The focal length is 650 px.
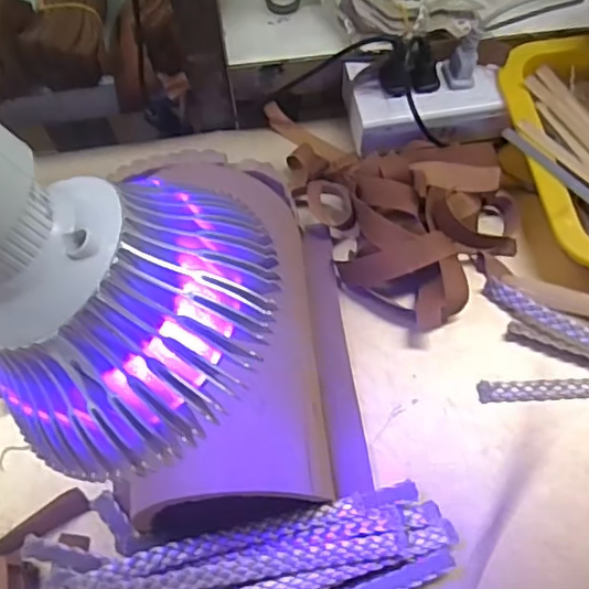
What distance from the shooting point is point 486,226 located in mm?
486

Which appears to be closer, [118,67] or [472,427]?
[472,427]

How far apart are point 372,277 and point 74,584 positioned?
0.862 ft

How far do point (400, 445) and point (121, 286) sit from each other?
0.306m

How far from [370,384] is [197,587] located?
0.538 ft

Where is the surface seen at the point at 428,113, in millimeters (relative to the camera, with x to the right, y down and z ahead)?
(101, -137, 495)

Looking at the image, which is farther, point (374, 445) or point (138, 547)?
point (374, 445)

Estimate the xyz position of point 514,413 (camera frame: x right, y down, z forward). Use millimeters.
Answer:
(143, 77, 429)

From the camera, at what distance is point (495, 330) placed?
0.455 metres

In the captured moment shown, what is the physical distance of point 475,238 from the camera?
1.530 ft

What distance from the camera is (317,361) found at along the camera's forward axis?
43.4cm

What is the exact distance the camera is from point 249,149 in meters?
0.516

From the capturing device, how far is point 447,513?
403 millimetres

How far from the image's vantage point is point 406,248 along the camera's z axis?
43.8 centimetres

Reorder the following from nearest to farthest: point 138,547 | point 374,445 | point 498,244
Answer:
point 138,547 < point 374,445 < point 498,244

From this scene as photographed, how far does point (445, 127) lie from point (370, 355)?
187 mm

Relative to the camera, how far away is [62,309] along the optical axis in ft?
0.490

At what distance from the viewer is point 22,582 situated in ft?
1.241

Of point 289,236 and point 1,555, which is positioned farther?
point 289,236

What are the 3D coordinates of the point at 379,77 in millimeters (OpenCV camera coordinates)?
(65, -165, 499)

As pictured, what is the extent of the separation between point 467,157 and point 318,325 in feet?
0.547

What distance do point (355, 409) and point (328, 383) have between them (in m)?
0.025

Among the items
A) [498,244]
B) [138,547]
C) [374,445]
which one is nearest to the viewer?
[138,547]
